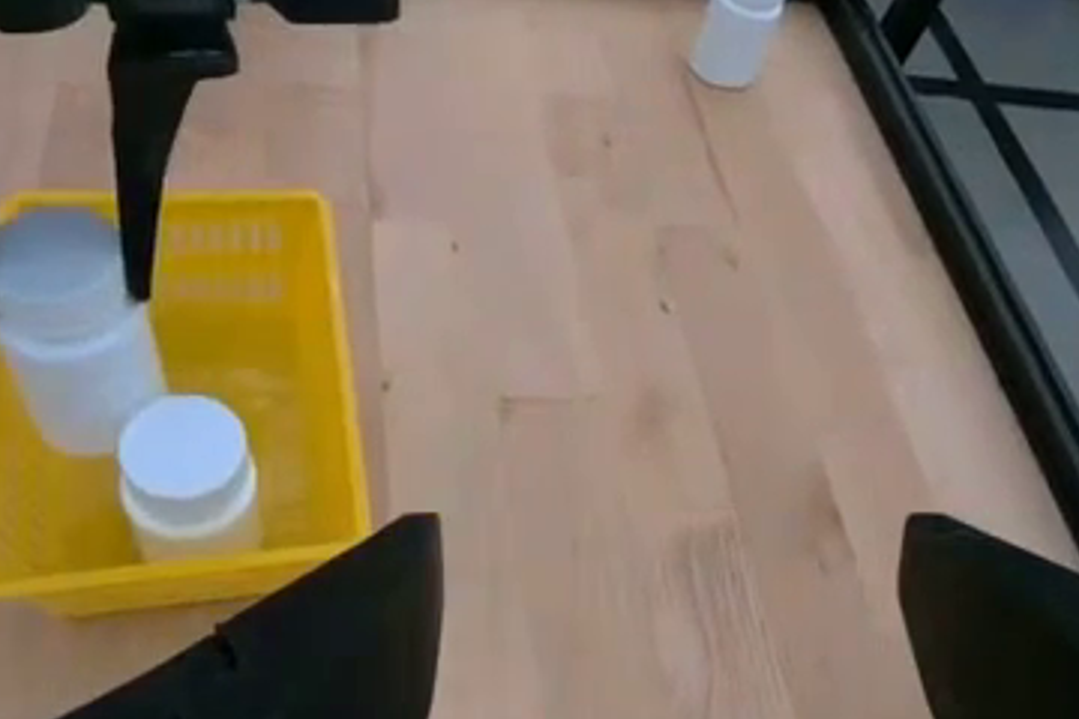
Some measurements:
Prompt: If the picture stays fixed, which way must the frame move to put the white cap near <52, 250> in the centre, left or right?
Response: left

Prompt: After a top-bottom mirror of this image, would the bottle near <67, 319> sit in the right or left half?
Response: left

